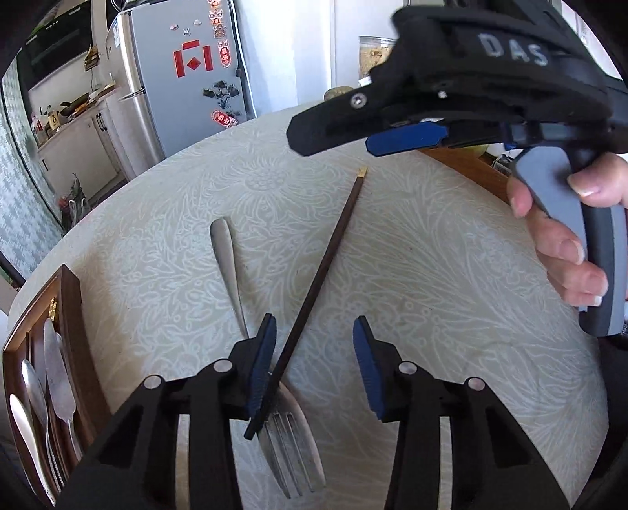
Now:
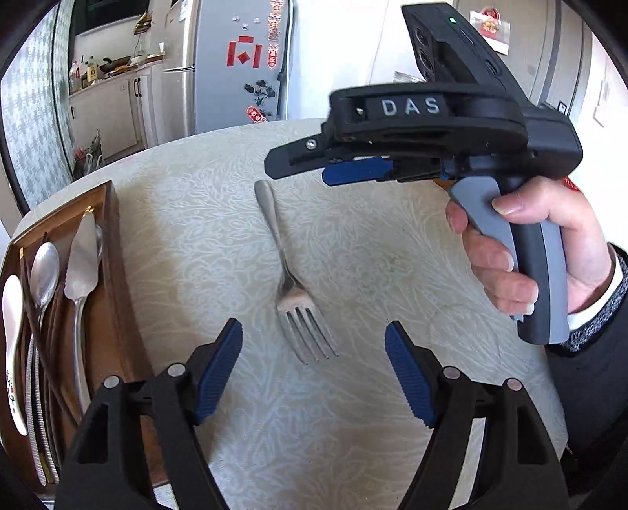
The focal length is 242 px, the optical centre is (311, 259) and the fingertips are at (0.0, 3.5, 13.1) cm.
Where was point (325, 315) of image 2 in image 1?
[316, 417]
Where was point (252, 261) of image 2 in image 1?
[218, 351]
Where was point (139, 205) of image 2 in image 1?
[96, 285]
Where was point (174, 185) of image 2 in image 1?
[127, 250]
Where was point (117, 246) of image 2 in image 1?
[84, 346]
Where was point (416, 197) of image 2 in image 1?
[418, 189]
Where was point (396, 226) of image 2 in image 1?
[399, 245]
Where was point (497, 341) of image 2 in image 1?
[537, 375]
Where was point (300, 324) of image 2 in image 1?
[282, 441]
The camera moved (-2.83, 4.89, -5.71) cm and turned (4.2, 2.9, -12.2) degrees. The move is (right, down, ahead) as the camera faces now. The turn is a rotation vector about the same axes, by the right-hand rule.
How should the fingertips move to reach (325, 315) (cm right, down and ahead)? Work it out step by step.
Same point in image 1: (316, 417)
Lens distortion: too large to triangulate
Estimated depth ≈ 15.7 cm
Right of the camera = (x − centre x) × depth ÷ focal length = (325 − 311) × 15.7 ÷ 242 = 0.9 cm
Down from the camera = (y − centre y) × depth ÷ focal length = (315 − 259) × 15.7 ÷ 242 = 3.6 cm
Offset = (right, down, depth) − fingertips = (0.9, 3.6, 15.7) − (0.0, 3.5, 13.1) = (0.9, 0.1, 2.6) cm
Would closing now pinch that exact spot? no
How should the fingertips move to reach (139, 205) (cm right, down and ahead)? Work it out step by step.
Same point in image 1: (96, 285)
Lens distortion: too large to triangulate
Estimated depth ≈ 20.7 cm
Right of the camera ≈ -18.6 cm
Down from the camera ≈ -5.8 cm
Offset = (right, down, depth) − fingertips = (-18.6, -5.8, 20.7) − (0.0, 3.5, 13.1) = (-18.6, -9.3, 7.6) cm
Would closing now pinch that exact spot? no
